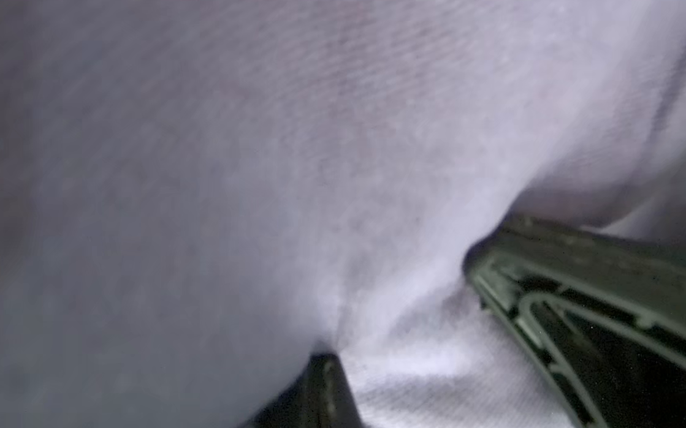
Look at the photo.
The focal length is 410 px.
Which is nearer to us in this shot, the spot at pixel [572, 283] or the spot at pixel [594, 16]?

The nearer one is the spot at pixel [594, 16].

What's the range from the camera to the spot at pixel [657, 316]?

Depth: 94 mm.

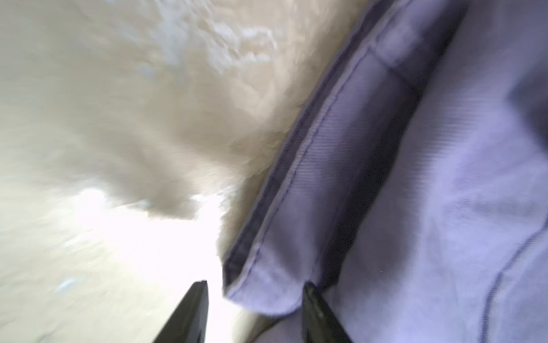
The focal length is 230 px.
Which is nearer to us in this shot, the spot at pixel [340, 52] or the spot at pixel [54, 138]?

The nearer one is the spot at pixel [54, 138].

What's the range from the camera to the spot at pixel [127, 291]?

Depth: 111 mm.

